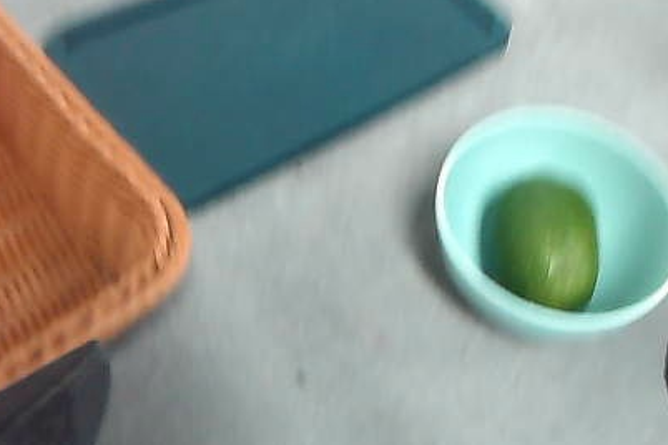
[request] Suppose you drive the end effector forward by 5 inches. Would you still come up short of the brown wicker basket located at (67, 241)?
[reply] yes
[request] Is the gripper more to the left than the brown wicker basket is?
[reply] no
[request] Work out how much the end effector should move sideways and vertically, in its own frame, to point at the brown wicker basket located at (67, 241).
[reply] 6.5 inches left, then 3.7 inches down
